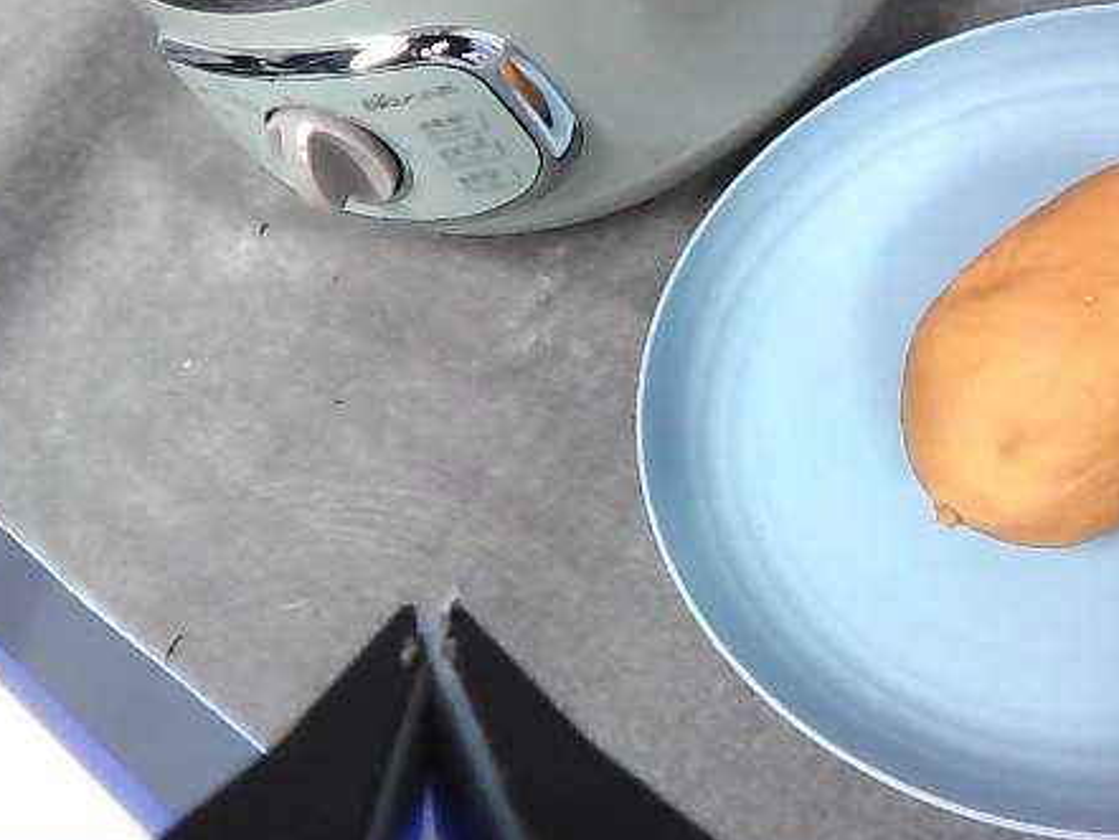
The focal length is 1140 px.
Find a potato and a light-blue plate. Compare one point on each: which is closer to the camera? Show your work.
Potato: at (1061, 392), depth ~ 23.3 cm
Light-blue plate: at (1033, 691), depth ~ 26.3 cm
Compare the depths: 23.3 < 26.3
Closer to the camera: potato
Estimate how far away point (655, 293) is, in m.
0.349
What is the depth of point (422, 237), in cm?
40.1
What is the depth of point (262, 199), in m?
0.446
